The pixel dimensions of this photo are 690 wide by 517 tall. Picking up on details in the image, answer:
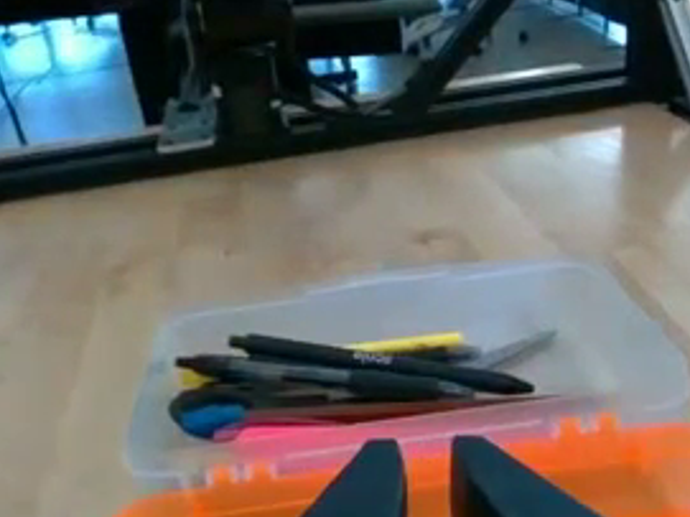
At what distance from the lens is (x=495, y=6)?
29.50 inches

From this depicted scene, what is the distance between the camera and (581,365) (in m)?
0.39

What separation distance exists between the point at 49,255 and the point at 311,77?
0.999ft

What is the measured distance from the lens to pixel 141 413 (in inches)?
15.68

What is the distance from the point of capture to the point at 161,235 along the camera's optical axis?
61.4cm

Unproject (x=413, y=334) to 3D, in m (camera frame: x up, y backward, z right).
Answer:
(-0.041, -0.434, 0.036)

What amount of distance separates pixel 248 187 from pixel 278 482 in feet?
1.32

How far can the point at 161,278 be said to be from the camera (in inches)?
21.35

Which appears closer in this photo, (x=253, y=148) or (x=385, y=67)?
(x=253, y=148)

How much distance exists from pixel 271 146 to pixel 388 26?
0.34 m

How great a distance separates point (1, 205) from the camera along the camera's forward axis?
0.72 meters

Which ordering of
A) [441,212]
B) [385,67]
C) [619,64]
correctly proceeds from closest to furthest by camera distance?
[441,212]
[619,64]
[385,67]

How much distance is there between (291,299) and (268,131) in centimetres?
29.6

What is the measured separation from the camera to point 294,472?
315mm

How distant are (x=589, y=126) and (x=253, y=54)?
29.5 centimetres

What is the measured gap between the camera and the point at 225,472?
0.32 m

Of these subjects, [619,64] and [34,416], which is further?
[619,64]

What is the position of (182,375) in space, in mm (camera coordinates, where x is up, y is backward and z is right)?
(-60, -421, -84)

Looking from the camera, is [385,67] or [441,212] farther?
[385,67]

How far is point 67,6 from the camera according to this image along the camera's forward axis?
118.7 cm

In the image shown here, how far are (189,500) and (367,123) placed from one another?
497 mm

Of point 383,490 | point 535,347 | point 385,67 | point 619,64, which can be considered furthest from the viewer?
point 385,67

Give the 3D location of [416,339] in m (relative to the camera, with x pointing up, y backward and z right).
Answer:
(-0.041, -0.406, 0.035)
